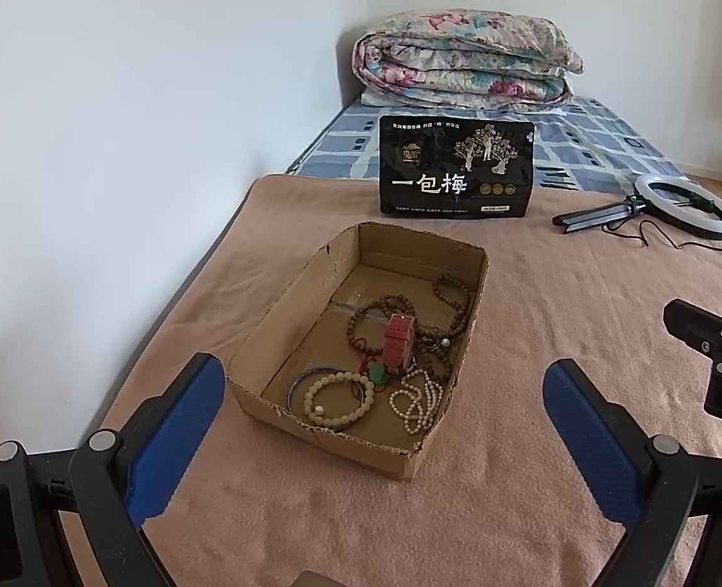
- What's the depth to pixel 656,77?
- 1.186m or so.
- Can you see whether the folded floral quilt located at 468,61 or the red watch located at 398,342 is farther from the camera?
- The folded floral quilt is farther.
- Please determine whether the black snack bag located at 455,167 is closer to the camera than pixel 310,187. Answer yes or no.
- yes
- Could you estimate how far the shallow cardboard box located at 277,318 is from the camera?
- 0.366m, roughly.
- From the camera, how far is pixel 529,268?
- 0.476m from the camera.
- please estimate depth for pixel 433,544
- The camera is 0.245m from pixel 433,544.
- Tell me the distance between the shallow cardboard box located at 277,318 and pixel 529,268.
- Close to 0.322m.
